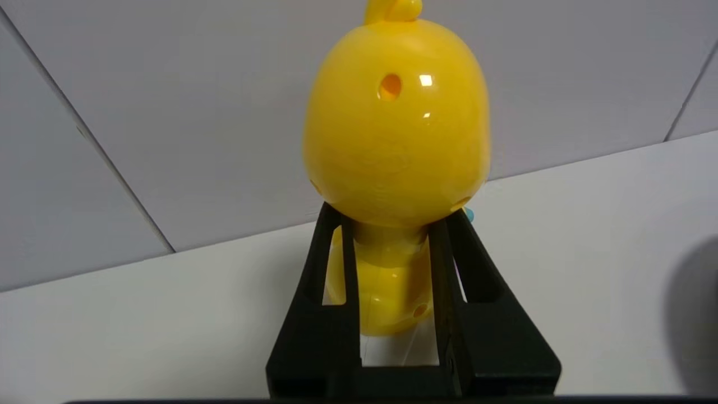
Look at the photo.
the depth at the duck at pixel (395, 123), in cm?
about 8.3 cm
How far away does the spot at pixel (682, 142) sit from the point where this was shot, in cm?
about 30.0 cm
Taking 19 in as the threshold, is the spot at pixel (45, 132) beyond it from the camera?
nope
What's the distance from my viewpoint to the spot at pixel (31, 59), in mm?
about 180 mm
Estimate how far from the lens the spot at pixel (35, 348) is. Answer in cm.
about 23.2 cm
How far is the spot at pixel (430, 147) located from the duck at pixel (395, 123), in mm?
about 10 mm
